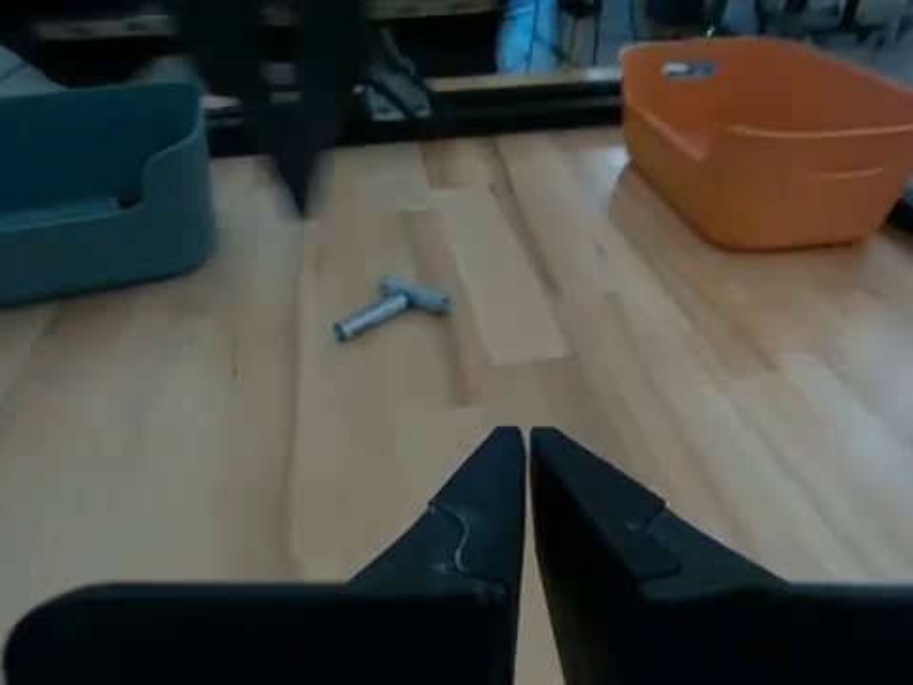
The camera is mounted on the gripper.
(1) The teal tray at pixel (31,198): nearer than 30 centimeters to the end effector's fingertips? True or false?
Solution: false
